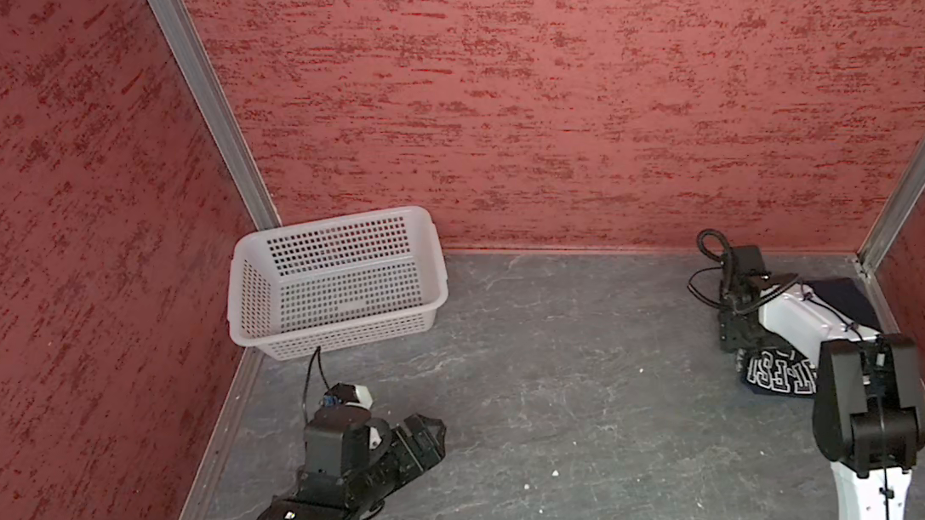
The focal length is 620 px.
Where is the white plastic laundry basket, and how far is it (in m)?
(302, 288), 1.168 m
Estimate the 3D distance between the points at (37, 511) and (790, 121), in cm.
116.7
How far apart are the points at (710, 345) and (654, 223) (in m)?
0.272
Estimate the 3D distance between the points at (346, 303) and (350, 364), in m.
0.142
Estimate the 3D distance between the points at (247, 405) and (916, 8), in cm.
121.4
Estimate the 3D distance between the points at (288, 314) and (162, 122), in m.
0.376
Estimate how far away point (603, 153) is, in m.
1.092
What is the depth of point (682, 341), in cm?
111.6
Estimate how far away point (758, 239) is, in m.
1.254
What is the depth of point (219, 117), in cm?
101.2
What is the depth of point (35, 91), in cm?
67.2
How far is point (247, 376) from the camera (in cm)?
109.6
